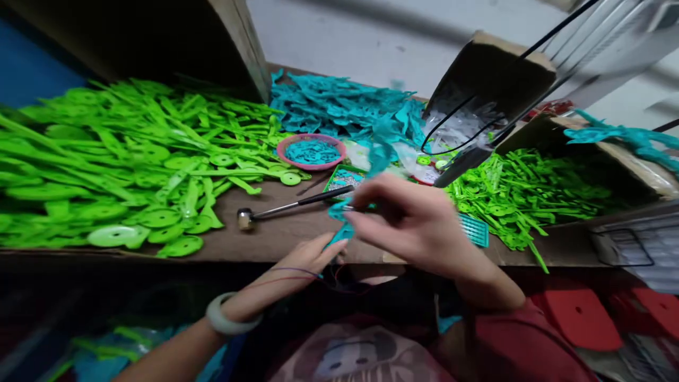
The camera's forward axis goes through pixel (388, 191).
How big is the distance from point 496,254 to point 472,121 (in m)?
0.62

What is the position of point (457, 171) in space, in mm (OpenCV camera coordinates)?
(139, -53, 346)

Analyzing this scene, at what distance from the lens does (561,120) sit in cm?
49.8

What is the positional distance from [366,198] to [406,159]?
0.41 meters

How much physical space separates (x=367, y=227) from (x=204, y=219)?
1.373 ft

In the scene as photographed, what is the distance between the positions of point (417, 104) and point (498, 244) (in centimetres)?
73.1

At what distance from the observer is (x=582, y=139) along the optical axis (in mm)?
392

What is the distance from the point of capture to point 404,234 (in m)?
0.12

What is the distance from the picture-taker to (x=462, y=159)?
316 mm

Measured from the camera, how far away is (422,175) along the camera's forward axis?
0.52 meters

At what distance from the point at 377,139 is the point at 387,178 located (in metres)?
0.47

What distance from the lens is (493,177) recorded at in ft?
1.83

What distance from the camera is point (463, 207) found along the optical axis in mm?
512

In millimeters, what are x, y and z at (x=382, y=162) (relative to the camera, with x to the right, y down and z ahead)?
(-10, -59, 270)

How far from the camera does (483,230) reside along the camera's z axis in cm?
47.9

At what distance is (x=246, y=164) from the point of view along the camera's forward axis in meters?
0.42

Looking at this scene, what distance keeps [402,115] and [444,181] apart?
0.40 metres

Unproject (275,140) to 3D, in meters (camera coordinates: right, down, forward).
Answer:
(-0.322, -0.191, 0.487)
